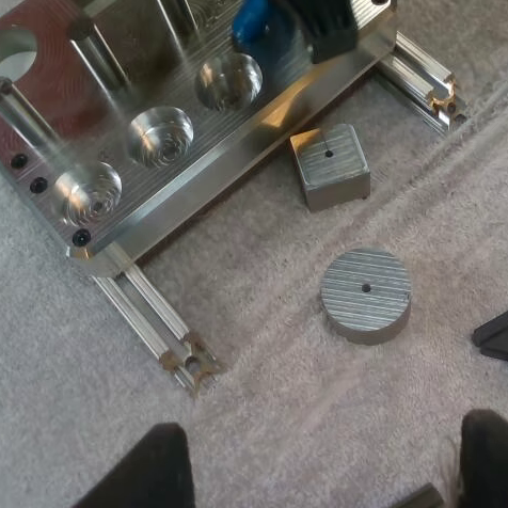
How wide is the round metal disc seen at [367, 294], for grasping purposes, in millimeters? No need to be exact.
The span of the round metal disc seen at [367, 294] from edge to edge is 47 millimetres.
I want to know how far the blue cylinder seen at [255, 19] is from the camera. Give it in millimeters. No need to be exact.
The range from the camera to the blue cylinder seen at [255, 19] is 382 millimetres.
